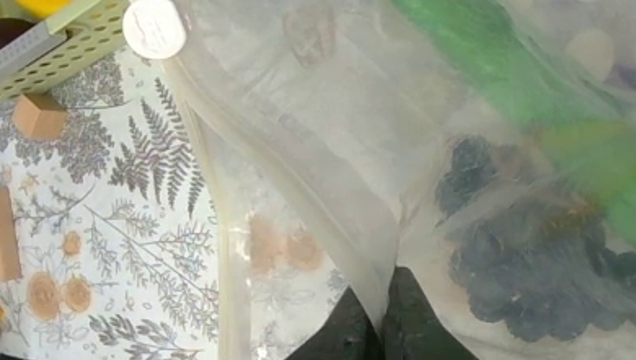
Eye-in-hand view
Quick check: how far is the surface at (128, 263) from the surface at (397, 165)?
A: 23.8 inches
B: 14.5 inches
B
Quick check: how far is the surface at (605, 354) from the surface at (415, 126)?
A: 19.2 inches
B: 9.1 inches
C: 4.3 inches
C
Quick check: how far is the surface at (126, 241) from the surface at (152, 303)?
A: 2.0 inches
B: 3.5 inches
A
